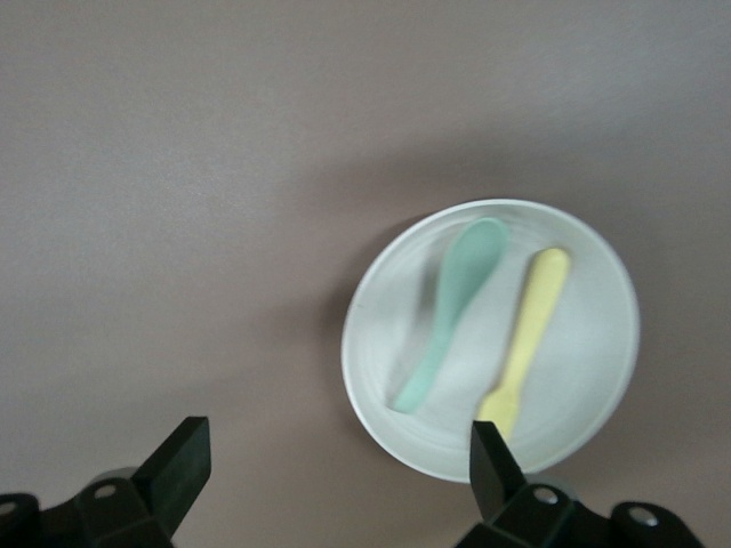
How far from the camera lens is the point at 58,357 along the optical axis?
295 mm

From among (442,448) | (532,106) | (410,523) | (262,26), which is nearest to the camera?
(262,26)

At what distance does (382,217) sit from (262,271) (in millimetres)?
87

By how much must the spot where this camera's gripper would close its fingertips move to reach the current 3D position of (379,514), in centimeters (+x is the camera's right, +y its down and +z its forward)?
(1.9, 12.1, 17.7)

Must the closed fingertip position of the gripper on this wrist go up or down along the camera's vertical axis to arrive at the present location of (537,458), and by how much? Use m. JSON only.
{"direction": "down", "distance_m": 0.069}

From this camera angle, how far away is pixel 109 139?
0.270 meters

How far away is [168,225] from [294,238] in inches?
3.17

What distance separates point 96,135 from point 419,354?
24.9 cm

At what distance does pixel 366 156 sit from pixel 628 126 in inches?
7.03

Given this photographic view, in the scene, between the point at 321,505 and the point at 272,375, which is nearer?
the point at 272,375

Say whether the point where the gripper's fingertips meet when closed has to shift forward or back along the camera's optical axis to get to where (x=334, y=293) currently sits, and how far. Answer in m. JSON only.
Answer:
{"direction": "forward", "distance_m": 0.138}

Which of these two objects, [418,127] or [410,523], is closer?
[418,127]

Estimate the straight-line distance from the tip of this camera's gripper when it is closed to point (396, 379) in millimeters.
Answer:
152

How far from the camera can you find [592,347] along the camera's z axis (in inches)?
12.44

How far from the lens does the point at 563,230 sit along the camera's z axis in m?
0.290

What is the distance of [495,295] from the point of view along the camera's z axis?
1.011 ft

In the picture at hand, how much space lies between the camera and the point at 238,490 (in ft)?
1.072

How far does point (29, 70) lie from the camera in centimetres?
25.9

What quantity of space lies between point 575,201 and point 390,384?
181 millimetres

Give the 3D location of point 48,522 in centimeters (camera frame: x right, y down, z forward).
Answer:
(-7.5, 5.7, 10.3)

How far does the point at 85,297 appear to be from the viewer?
0.947ft

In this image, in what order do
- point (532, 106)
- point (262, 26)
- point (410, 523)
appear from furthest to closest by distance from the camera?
point (410, 523) > point (532, 106) > point (262, 26)

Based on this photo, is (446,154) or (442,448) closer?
(446,154)

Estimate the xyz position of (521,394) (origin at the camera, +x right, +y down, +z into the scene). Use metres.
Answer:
(0.112, 0.085, 0.325)

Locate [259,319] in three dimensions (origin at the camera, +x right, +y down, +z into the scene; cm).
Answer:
(-7.4, 2.7, 30.1)

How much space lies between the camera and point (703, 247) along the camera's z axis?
31.8 centimetres

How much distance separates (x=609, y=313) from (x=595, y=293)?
0.017 metres
